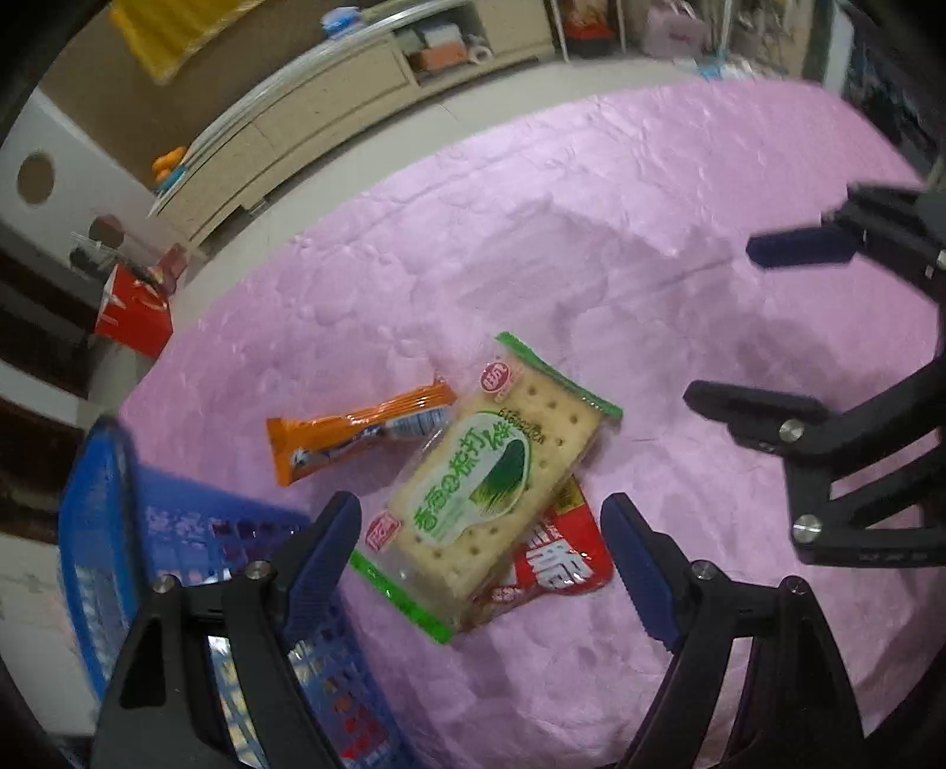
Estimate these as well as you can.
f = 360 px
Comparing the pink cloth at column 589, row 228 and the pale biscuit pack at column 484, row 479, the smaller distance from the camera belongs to the pale biscuit pack.
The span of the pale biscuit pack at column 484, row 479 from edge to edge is 5.5 cm.
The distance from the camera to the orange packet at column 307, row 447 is 15.8 cm.
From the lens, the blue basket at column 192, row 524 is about 9.7 cm away.
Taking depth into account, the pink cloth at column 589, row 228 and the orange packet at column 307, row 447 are 19.0 cm apart.
